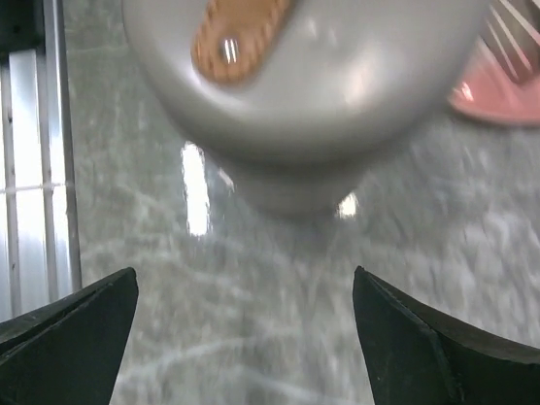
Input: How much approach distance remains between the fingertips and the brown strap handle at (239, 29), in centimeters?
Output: 2.0cm more.
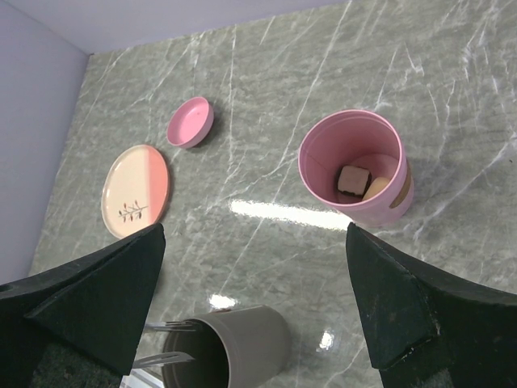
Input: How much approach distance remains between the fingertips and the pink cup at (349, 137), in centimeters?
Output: 22.7cm more.
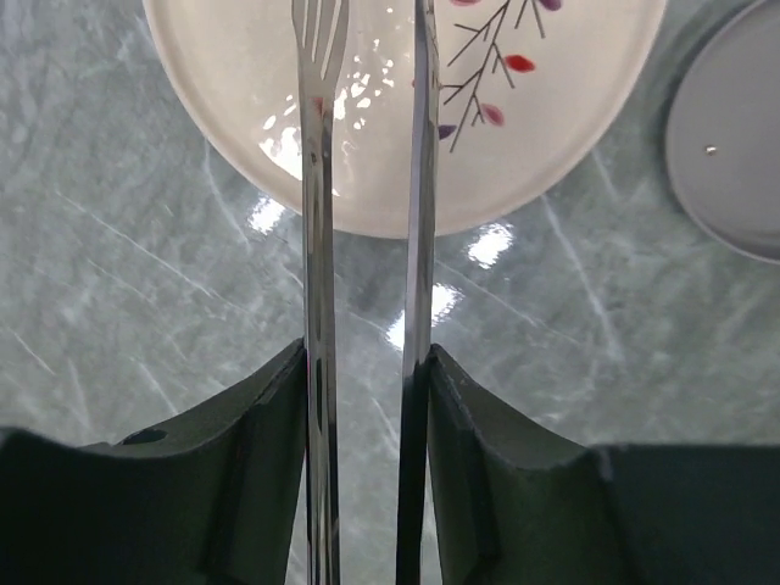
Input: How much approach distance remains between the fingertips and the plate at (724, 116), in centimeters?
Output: 12.0cm more.
